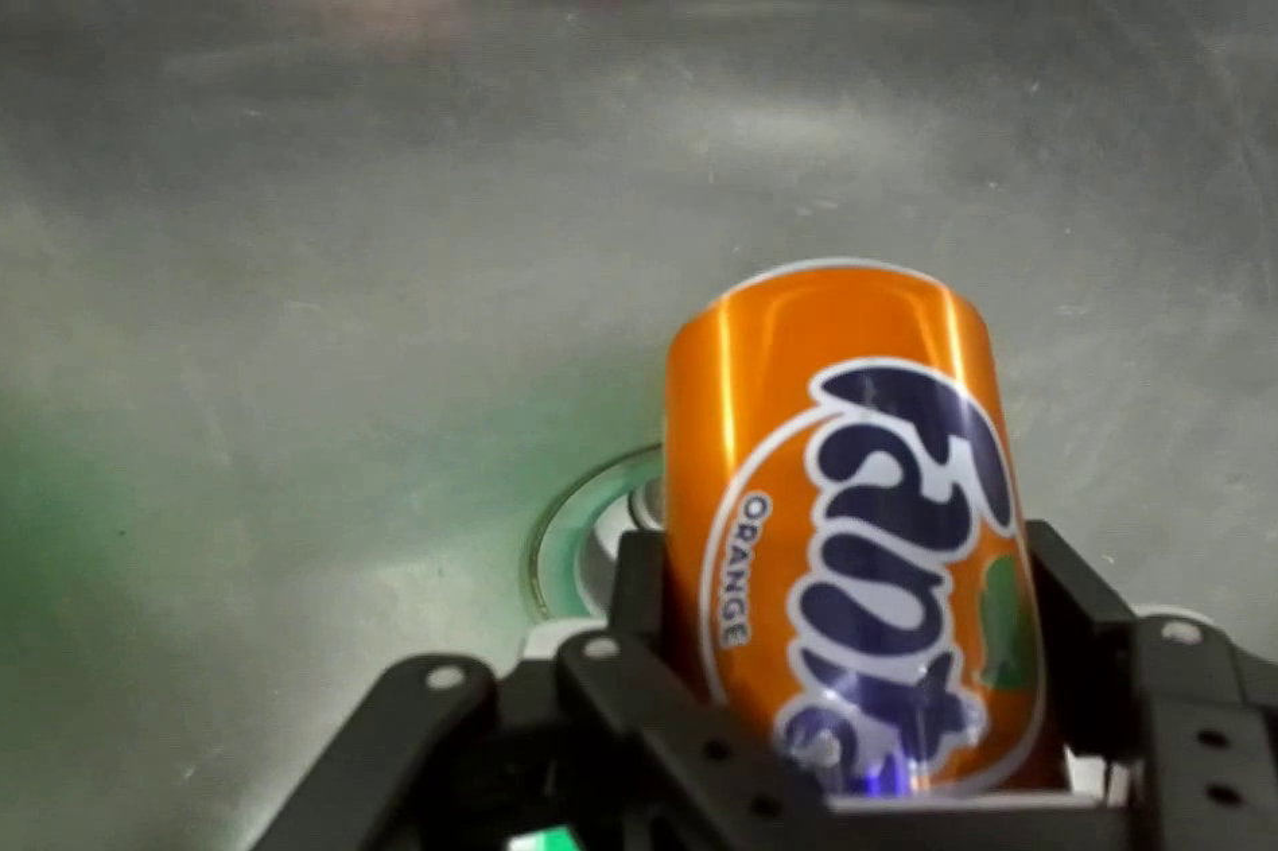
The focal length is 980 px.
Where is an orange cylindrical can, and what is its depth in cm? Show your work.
Pixel: (850, 574)
Edge pixels: (668, 566), (1019, 509)
Size in the image = √((1019 - 668)² + (566 - 509)²) = 356 px
True size ≈ 5.1 cm
Depth = focal length · true size / size in the image = 980 · 5.1 / 356 = 14.0 cm
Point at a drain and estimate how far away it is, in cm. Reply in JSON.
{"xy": [610, 502], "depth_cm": 28.1}
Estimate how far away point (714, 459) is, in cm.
14.6
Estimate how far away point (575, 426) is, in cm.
25.5
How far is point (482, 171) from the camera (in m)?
0.201
